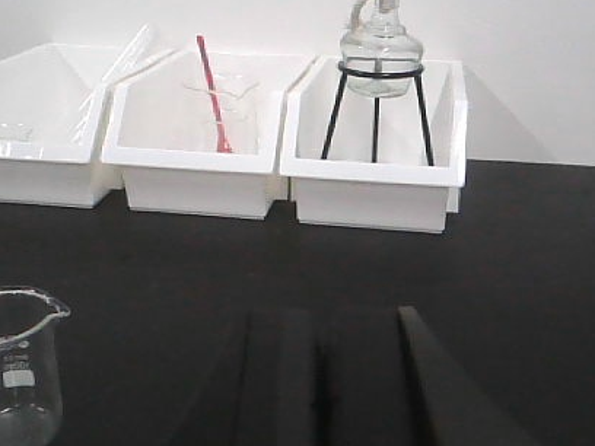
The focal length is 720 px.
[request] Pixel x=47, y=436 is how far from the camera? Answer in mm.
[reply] Roughly 380 millimetres.
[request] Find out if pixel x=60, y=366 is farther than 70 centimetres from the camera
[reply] Nope.
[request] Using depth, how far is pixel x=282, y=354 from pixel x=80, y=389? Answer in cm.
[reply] Roughly 35.6 centimetres.
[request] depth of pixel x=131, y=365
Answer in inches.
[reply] Roughly 17.6 inches.
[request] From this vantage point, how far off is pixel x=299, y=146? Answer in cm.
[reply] Roughly 62.3 centimetres.
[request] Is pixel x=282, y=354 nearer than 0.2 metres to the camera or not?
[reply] Yep.
